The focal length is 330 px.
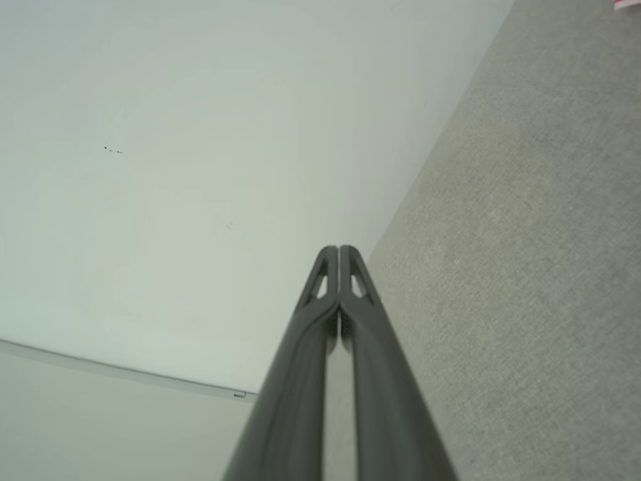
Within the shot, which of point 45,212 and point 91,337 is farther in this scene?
point 91,337

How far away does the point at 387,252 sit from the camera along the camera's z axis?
15.43 inches

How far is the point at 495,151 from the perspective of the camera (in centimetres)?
24.5

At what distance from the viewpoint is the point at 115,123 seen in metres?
0.617

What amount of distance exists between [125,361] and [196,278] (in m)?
0.461

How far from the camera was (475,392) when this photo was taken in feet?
0.648

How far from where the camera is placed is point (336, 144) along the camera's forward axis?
2.029 ft

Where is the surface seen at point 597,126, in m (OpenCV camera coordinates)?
(0.151, -0.063, 0.167)

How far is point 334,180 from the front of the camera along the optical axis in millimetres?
660

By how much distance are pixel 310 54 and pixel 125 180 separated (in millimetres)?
454

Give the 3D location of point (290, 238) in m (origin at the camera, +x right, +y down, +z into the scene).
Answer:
(-0.068, -0.006, 0.746)

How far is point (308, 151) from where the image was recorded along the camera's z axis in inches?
24.81

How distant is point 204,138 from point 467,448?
622 millimetres

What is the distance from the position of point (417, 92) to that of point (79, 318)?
1.050 meters

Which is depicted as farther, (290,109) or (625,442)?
(290,109)

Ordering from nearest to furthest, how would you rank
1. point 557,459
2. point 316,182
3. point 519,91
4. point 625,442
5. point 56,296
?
point 625,442 < point 557,459 < point 519,91 < point 316,182 < point 56,296

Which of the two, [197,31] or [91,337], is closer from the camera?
[197,31]

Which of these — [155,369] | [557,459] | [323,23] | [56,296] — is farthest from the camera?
[155,369]

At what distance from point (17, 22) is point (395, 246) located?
27.98 inches

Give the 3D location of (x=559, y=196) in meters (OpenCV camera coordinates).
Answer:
(0.137, -0.026, 0.178)

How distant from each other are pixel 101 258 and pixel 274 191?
0.480 m

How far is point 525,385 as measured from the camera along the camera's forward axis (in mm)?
168

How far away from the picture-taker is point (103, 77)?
1.873 feet
